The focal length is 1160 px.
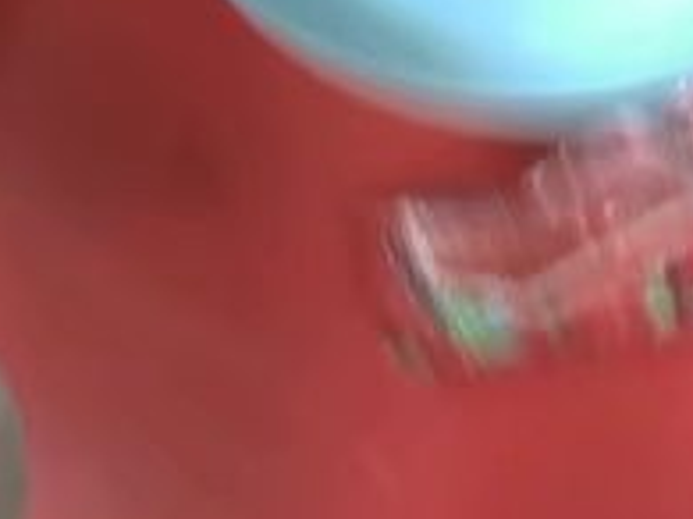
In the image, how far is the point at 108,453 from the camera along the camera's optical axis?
270 mm

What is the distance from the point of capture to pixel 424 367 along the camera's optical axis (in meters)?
0.25

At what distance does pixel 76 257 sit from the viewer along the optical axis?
0.27m

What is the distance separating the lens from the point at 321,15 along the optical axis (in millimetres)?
230

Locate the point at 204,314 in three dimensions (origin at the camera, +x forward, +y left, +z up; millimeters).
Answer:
(261, 32, -12)

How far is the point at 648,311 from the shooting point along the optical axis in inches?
9.37

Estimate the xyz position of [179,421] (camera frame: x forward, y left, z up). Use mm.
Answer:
(265, 38, -36)

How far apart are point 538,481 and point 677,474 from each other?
1.04 inches

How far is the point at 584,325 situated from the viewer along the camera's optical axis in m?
0.24

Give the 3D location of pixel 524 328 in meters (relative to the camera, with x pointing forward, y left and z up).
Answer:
(0.245, -0.035, -0.013)

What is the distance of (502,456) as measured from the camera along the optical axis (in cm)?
25.0

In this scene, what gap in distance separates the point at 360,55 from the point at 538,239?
0.05 m

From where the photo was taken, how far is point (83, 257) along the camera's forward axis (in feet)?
0.88

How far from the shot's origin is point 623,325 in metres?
0.24

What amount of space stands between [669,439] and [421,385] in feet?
0.16
